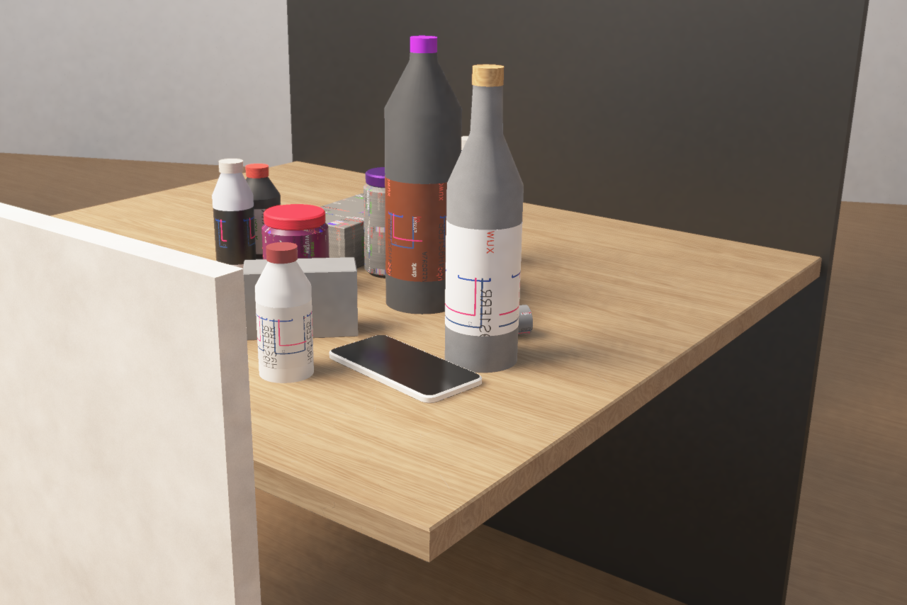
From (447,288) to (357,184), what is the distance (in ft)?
2.72

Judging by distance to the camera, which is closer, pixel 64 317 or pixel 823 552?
pixel 64 317

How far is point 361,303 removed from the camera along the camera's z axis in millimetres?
1268

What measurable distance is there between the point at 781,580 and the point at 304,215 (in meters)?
0.96

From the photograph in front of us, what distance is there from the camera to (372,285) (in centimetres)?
133.5

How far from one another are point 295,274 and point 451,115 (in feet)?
0.92

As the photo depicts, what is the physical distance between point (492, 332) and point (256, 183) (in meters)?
0.48

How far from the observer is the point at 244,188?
1337mm

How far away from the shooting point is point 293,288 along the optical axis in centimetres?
101.6

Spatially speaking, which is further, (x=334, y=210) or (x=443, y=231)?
(x=334, y=210)

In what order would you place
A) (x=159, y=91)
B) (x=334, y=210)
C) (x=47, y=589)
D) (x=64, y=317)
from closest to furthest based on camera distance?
(x=64, y=317)
(x=47, y=589)
(x=334, y=210)
(x=159, y=91)

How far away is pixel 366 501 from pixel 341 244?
591mm

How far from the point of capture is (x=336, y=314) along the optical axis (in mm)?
1151

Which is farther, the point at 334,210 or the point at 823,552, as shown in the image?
the point at 823,552

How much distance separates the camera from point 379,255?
1346mm

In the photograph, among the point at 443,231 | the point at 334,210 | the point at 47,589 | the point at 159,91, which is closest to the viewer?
the point at 47,589

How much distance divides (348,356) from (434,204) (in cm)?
21.6

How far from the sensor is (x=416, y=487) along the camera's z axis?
85.1cm

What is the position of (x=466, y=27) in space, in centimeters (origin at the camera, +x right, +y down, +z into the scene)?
(2.1, -44.9, 173.1)

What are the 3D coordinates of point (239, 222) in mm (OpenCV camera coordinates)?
(-271, -102, 1340)

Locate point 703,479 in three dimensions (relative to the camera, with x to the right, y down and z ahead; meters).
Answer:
(0.399, 0.282, 1.686)

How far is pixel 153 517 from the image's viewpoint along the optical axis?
2.110ft

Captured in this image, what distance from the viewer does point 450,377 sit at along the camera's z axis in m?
1.04
